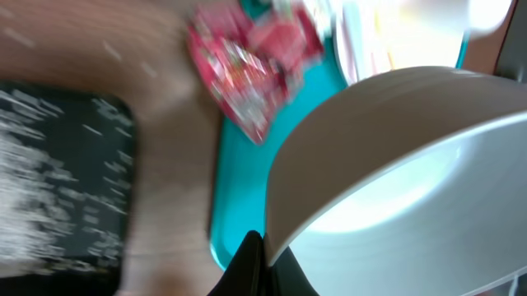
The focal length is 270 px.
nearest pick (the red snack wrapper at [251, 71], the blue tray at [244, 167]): The red snack wrapper
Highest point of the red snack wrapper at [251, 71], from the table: 55 mm
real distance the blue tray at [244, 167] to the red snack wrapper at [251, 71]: 103 mm
